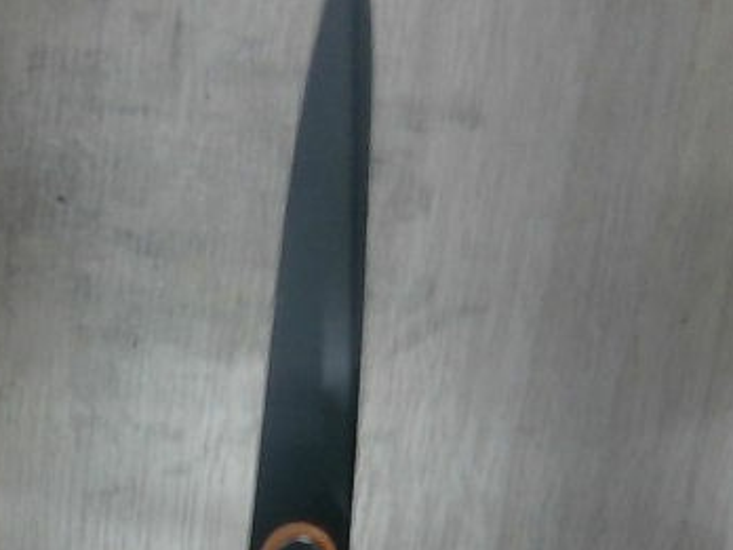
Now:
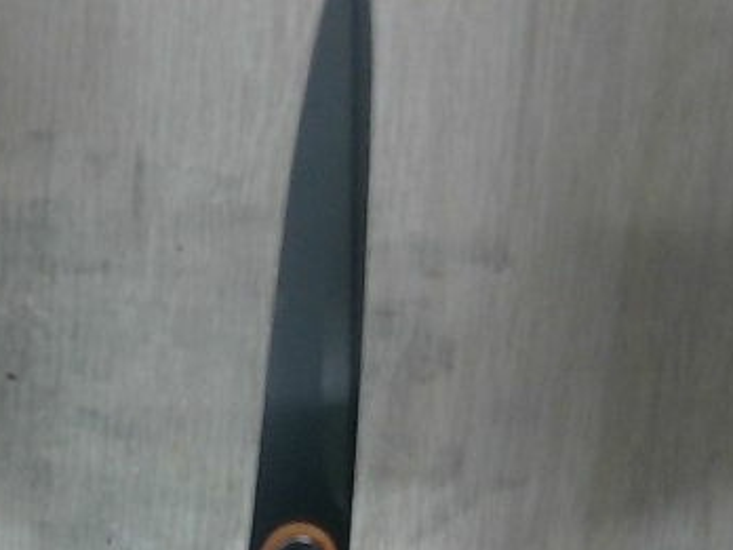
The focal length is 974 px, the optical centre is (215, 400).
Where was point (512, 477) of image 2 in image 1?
[475, 303]
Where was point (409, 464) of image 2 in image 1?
[390, 287]
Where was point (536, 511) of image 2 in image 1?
[493, 333]
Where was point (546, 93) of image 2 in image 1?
out of view
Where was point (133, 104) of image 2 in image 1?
out of view
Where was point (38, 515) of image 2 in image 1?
[77, 318]
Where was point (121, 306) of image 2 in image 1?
[156, 144]
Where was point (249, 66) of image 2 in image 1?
out of view
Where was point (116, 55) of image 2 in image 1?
out of view
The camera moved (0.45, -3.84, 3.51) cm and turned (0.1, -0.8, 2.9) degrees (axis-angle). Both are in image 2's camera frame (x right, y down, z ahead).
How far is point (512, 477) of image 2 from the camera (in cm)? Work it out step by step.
Same point in image 1: (475, 303)
Lens distortion: small
Without the rotation = (475, 303) rotated by (-0.1, 0.8, -2.9) degrees = (484, 291)
Parallax in y = 291 − 477 = -186 px
Pixels from centre = 291 − 400 = -109 px
Depth = (focal length × move down − pixels from centre × move ahead) ÷ parallax = (974 × (-3.84) − (-109) × 3.51) ÷ (-186) = (-3740.16 − (-382.59)) ÷ (-186) = -3357.57 ÷ (-186) = 18.1 cm
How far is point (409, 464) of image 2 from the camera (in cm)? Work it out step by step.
Same point in image 1: (390, 287)
Lens distortion: small
Without the rotation = (390, 287) rotated by (-0.1, 0.8, -2.9) degrees = (398, 279)
Parallax in y = 279 − 464 = -185 px
Pixels from centre = 279 − 400 = -121 px
Depth = (focal length × move down − pixels from centre × move ahead) ÷ parallax = (974 × (-3.84) − (-121) × 3.51) ÷ (-185) = (-3740.16 − (-424.71)) ÷ (-185) = -3315.45 ÷ (-185) = 17.9 cm
